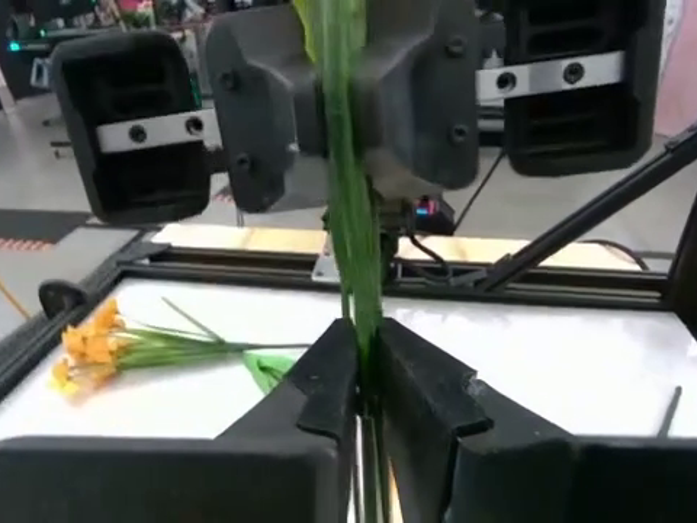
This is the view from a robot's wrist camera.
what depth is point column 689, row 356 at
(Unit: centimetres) Roughly 51.0 cm
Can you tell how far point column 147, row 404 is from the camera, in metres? Roughly 0.462 m
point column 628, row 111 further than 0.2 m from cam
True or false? False
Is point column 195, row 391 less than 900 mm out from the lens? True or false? True
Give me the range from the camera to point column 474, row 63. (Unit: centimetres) Roughly 13.5 cm
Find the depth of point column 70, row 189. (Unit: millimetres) Roughly 3427 mm
